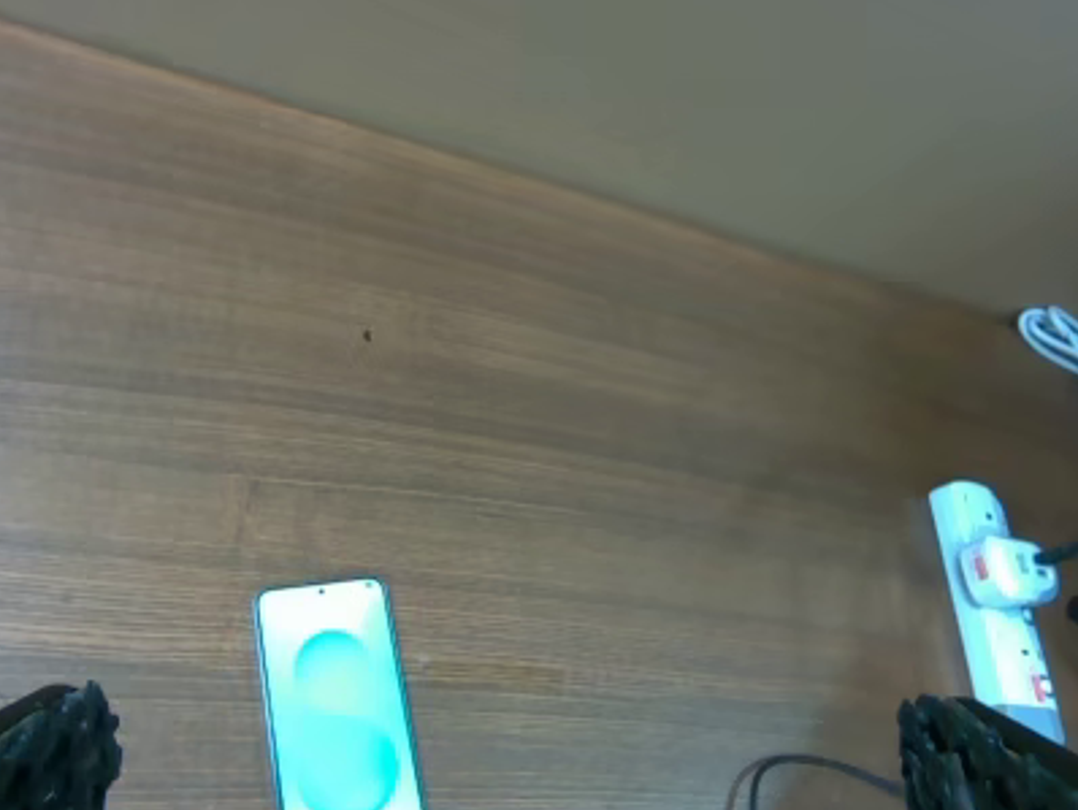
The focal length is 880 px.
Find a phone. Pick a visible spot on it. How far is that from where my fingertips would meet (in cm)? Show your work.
Where the fingertips would meet: pixel (513, 735), depth ≈ 9.5 cm
Phone: pixel (348, 786), depth ≈ 42.7 cm
Ahead = object depth − fingertip depth = 42.7 − 9.5 = 33.2 cm
Right of the fingertips ≈ -8.4 cm
Down from the fingertips ≈ 14.3 cm
Straight-line distance = √(ahead² + right² + down²) = √(33.2² + (-8.4)² + 14.3²) = 37.1 cm
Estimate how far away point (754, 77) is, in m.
0.600
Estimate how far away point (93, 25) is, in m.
0.550
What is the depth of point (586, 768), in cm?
48.8
